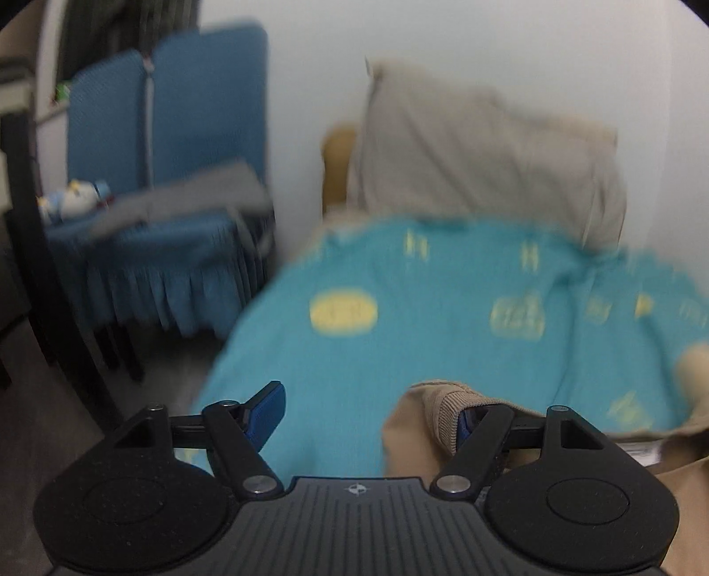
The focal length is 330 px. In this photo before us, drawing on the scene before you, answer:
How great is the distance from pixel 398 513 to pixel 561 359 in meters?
0.22

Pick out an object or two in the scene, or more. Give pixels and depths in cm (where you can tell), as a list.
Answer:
- teal bedspread (399, 310): 26.6 cm
- beige pillow (479, 151): 51.9 cm
- tan garment (412, 439)

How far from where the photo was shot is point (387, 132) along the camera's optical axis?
0.55 meters

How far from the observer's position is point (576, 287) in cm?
30.7

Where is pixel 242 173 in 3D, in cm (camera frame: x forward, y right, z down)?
(60.8, -23.8, -27.9)

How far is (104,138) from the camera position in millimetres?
662

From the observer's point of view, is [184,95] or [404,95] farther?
[184,95]

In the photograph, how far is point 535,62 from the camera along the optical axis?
1.838 ft

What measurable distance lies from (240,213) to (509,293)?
455 millimetres

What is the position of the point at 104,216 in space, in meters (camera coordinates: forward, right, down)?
(0.435, -0.445, -0.161)

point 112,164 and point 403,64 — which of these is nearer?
point 403,64

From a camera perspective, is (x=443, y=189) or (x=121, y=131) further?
(x=121, y=131)

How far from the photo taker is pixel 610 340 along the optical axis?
0.23 meters

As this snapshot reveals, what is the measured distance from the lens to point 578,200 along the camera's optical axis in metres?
0.52

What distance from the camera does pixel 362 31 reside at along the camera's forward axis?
59.2 cm

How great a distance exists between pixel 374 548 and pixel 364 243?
336 millimetres

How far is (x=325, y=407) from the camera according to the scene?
0.19 m

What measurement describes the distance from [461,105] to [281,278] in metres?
0.48
